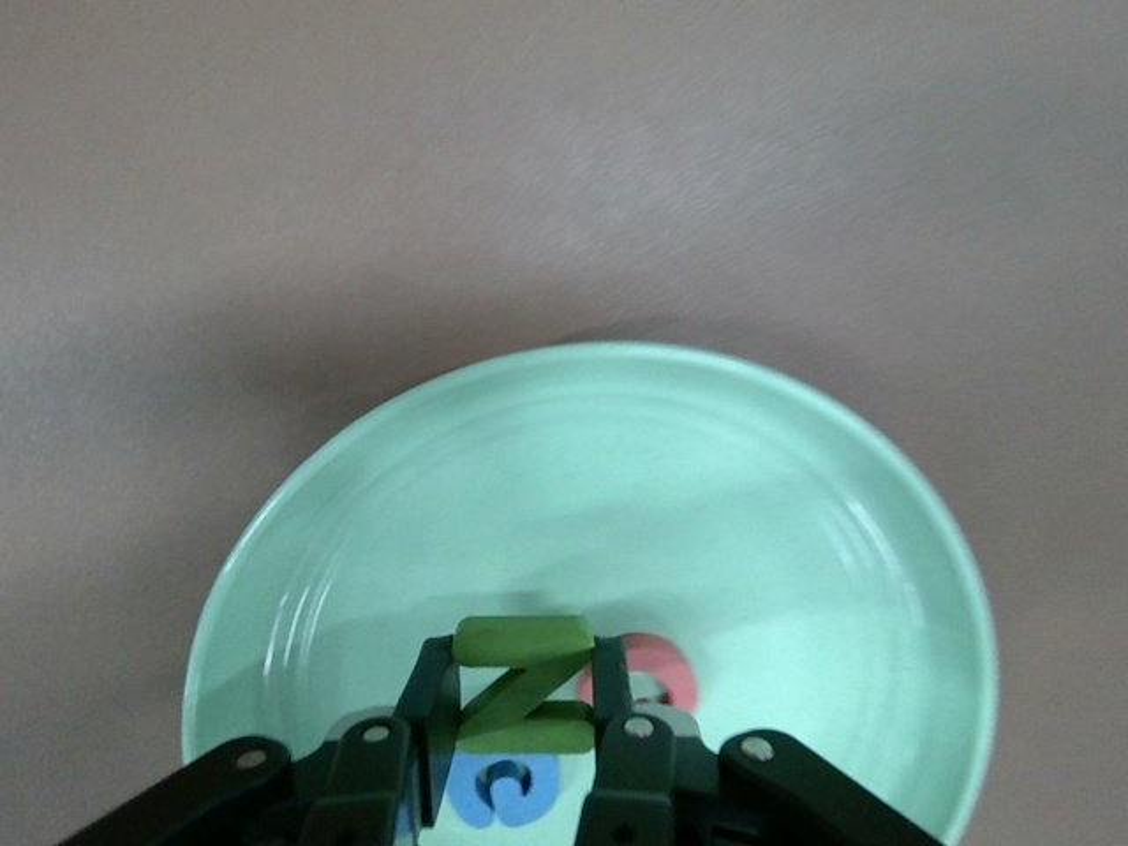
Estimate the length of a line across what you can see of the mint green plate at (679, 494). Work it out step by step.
Real size: about 17.4 cm
Edges: (245, 532), (990, 613)
Size in the image = sqrt((990 - 245)^2 + (613 - 532)^2) = 749 px
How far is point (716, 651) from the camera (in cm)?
18.8
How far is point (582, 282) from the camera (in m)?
0.169
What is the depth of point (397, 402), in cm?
15.1
